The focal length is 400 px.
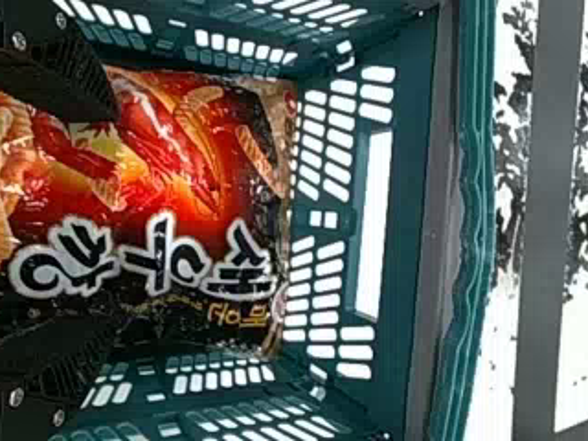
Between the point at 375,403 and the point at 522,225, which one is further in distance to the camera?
the point at 522,225

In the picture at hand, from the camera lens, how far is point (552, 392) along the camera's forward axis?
1.939 m

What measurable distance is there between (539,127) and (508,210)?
0.389m

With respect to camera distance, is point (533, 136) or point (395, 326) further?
point (533, 136)

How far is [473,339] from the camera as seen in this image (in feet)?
0.507

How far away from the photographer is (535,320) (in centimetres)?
182.7

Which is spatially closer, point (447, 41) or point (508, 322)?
point (447, 41)

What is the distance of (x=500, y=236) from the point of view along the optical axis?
1.665m

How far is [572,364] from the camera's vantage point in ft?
6.575

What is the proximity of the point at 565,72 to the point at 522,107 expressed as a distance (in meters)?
0.330

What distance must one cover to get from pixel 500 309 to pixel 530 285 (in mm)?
209

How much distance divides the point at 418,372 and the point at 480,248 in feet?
0.176

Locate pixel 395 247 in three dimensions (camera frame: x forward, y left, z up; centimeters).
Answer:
(17.5, -4.3, -1.1)

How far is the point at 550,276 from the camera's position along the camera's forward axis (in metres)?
1.860

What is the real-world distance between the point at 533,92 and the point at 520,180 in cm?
36.6

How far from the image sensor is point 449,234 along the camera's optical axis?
0.504 ft

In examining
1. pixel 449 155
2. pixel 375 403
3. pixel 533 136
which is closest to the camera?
pixel 449 155

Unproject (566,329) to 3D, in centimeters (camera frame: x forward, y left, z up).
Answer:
(195.8, -126.6, -51.1)

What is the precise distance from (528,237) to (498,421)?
78.7 cm

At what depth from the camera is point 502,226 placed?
166.4 centimetres

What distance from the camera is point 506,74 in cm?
161.0

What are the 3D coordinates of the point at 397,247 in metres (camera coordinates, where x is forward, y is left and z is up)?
(0.174, -0.044, -0.011)

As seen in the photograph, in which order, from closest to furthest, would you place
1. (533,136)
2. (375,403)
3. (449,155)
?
(449,155) → (375,403) → (533,136)
